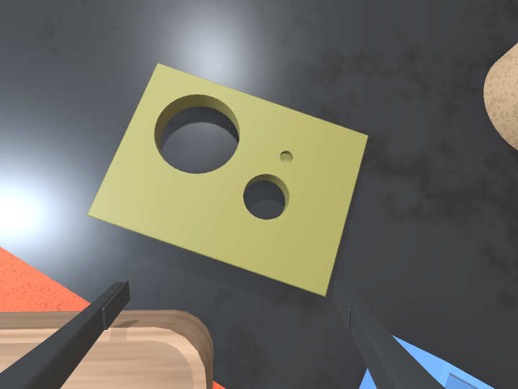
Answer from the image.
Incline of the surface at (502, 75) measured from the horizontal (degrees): 85
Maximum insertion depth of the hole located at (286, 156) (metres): 0.004
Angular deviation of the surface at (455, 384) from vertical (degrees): 90
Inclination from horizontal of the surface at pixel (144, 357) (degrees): 0
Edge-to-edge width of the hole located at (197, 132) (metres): 0.045
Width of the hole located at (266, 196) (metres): 0.024
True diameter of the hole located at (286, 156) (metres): 0.007
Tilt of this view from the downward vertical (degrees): 13
